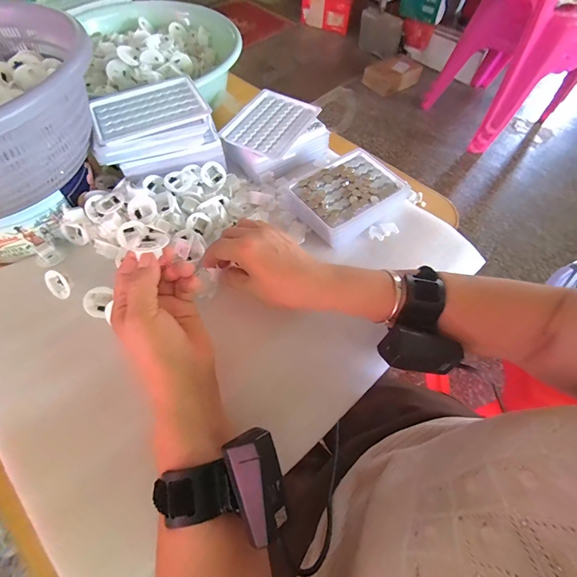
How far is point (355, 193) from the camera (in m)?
0.409
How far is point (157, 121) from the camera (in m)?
0.388
